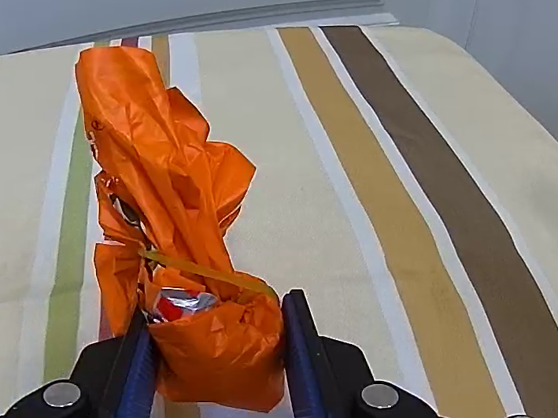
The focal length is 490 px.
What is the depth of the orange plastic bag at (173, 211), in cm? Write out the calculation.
True size ≈ 7.9 cm
Edges: (144, 49), (208, 401)
Size in the image = √((208 − 144)² + (401 − 49)²) = 358 px
Distance from the camera = focal length × true size / size in the image = 490 × 7.9 / 358 = 10.8 cm
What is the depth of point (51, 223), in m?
0.202
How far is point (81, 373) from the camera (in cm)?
8.5
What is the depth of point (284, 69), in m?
0.288
